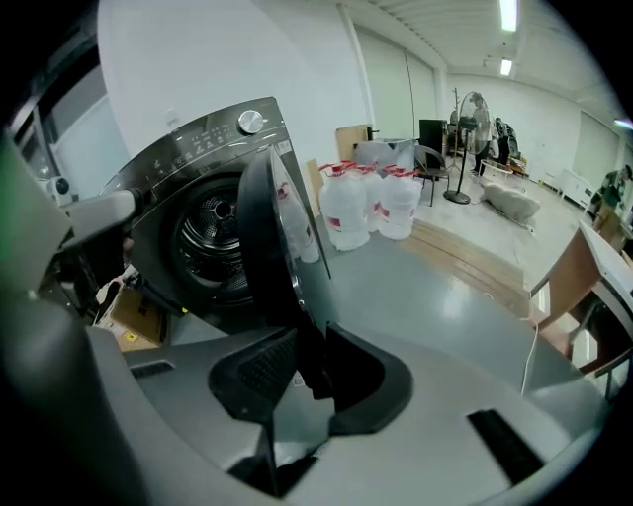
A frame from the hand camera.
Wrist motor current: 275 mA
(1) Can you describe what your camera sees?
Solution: A black gripper is in front of a dark front-loading machine with its round door open, with white jugs beside it and a white-walled room with a fan and furniture behind.
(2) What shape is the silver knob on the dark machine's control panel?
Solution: Round
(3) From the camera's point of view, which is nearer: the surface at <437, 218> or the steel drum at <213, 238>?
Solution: steel drum at <213, 238>
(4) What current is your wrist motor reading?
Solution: My wrist motor current reads 275 mA.
